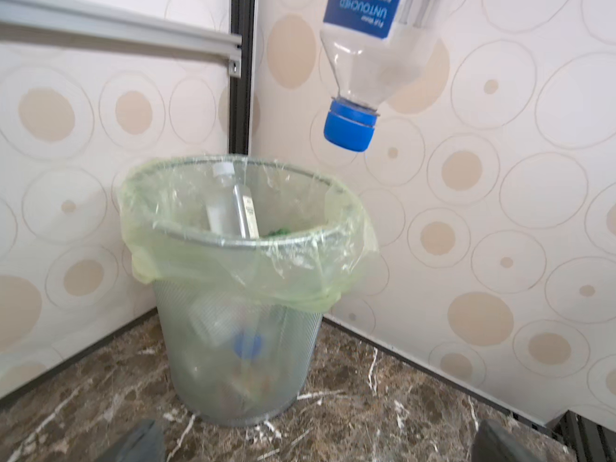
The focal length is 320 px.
Tell me the along-axis distance from the gripper's tips to the bin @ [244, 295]. Use cm. Just the number. Answer: 18.4
Is the white bottle @ [228, 200] less than 71 centimeters away from the gripper tips or not? Return a boolean. Answer: True
The bin, left of the hand or right of it? Answer: left
